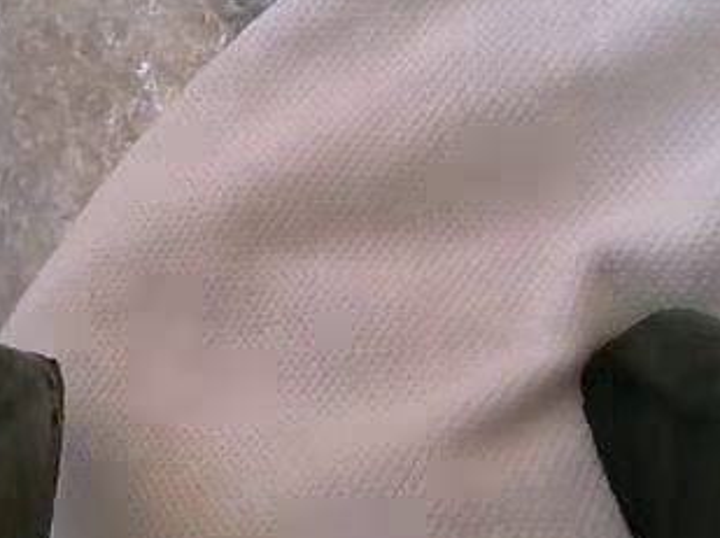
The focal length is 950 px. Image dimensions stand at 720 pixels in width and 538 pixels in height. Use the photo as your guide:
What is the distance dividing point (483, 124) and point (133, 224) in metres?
0.040

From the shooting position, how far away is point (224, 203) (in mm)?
104

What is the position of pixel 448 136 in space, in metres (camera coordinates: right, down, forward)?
(0.009, -0.014, 0.104)

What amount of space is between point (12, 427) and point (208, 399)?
0.082 feet

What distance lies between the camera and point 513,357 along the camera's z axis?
10.0cm

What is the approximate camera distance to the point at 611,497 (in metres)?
0.095

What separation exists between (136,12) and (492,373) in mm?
80

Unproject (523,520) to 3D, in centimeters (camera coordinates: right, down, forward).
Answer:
(1.6, 2.5, 9.3)

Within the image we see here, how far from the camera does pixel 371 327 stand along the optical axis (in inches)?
4.03

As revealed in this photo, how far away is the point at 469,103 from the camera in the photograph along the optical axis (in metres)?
0.104

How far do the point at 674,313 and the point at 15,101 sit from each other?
0.351ft

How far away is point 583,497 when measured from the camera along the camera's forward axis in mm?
95

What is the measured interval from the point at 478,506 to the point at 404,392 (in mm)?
14

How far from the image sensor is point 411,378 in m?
0.099

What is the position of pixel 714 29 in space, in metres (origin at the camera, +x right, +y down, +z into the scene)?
(0.038, -0.026, 0.107)

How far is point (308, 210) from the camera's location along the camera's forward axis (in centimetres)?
10.3

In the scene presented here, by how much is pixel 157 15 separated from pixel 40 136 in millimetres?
27

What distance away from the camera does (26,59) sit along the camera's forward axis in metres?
0.151
